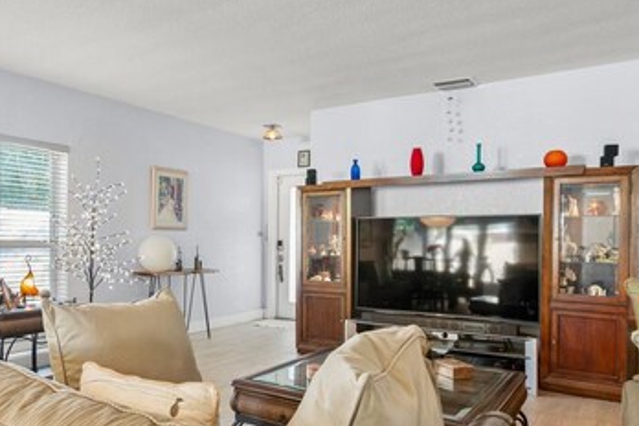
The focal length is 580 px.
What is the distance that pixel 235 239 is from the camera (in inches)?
277

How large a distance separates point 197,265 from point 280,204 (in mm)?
1922

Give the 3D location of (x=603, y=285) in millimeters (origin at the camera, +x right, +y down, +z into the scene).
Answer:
(1927, 516, 4465)

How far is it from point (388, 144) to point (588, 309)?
6.96 feet

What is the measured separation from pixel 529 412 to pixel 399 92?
2791 mm

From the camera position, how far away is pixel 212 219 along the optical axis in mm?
6602

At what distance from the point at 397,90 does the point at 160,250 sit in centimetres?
255

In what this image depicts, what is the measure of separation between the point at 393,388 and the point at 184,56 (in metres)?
3.58

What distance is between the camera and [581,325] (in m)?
4.44

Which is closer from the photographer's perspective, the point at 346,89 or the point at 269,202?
the point at 346,89

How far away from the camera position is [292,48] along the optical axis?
4041mm

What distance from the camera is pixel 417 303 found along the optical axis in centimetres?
500

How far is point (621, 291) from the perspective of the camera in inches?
172

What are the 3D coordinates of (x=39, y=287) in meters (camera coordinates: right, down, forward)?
(-2.35, 0.63, 4.55)

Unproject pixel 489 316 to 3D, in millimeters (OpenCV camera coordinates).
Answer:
(1257, 801, 4728)

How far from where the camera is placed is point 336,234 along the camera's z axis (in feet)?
17.8

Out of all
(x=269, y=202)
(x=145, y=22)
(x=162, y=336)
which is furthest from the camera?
(x=269, y=202)

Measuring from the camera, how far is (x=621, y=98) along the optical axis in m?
4.76

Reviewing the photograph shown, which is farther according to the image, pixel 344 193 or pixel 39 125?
pixel 344 193

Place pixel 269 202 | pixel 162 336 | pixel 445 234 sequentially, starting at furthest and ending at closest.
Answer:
pixel 269 202 > pixel 445 234 > pixel 162 336

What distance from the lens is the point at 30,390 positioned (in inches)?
37.4

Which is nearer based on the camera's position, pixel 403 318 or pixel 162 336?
pixel 162 336

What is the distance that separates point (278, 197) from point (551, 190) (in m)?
3.72
